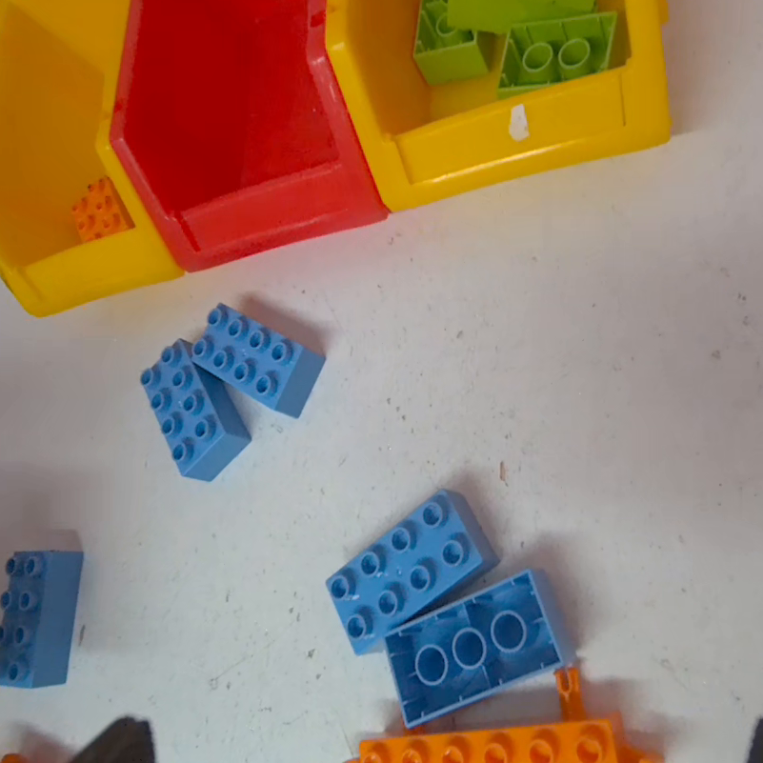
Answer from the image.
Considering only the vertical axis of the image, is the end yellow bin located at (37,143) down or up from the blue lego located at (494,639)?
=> up
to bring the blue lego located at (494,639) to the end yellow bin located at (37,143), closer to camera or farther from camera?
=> farther
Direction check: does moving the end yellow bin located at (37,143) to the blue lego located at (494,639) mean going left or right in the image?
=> right
